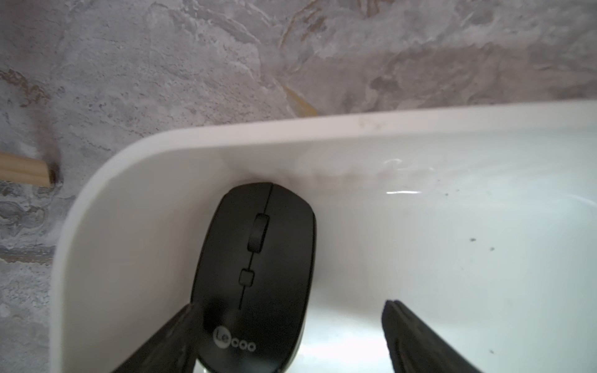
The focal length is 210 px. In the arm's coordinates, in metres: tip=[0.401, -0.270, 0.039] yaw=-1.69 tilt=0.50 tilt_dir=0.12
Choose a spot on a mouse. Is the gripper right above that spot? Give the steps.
Mouse: pixel (253, 275)
Spot straight below the gripper: (293, 309)
Offset right in the picture ~ -0.017 m
Offset up in the picture ~ 0.016 m
Picture right, in the arm's axes = (cos(yaw), sin(yaw)) = (cos(-1.69), sin(-1.69)) = (-0.119, -0.993)
Picture up, in the arm's axes = (-sin(yaw), cos(yaw)) = (0.993, -0.119)
Move = offset right * picture right + offset up * picture up = -0.017 * (-0.119, -0.993) + 0.016 * (0.993, -0.119) = (0.018, 0.015) m
New position = tip + move = (0.401, -0.270) + (0.018, 0.015) = (0.419, -0.255) m
Length of the move = sqrt(0.018**2 + 0.015**2) = 0.023 m
Lined up (within 0.02 m)? 0.023 >= 0.02, so no
